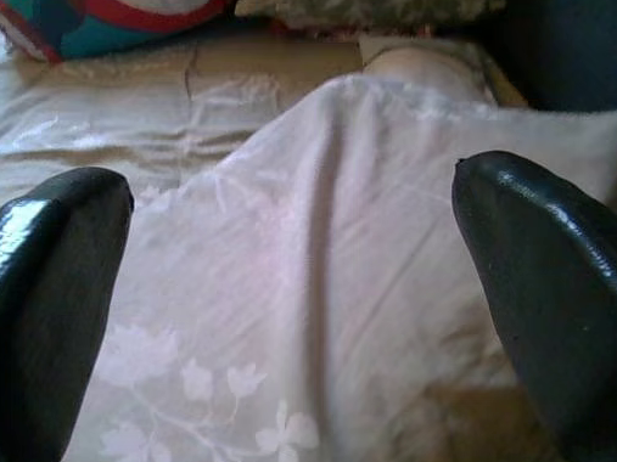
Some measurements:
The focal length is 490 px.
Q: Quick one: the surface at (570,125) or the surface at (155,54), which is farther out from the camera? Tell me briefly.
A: the surface at (155,54)
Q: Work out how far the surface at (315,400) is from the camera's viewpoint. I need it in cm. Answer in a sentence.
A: Its depth is about 26.6 cm.
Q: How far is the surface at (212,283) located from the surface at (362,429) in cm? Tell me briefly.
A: Best guess: 15.0 cm.
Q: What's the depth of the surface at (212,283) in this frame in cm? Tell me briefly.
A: 34.8 cm or so.
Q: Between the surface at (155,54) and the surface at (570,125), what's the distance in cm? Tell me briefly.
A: Roughly 68.0 cm in a straight line.
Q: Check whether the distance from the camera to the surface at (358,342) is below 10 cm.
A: no
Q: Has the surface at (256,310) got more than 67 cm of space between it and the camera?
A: no
